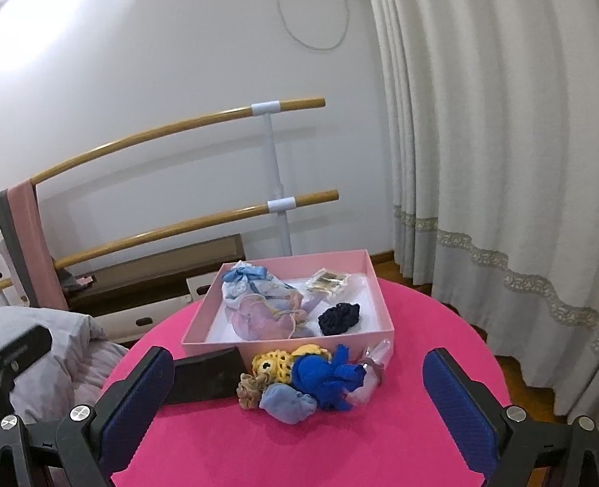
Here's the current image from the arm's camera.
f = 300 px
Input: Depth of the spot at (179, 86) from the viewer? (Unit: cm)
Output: 136.5 cm
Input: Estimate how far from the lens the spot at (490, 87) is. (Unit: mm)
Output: 843 mm
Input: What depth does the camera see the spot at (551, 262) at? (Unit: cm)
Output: 79.5 cm
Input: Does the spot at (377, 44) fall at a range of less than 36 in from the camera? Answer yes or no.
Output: no
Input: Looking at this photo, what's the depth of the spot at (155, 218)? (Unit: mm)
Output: 1586 mm
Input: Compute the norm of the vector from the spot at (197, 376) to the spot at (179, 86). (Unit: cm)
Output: 155.1 cm
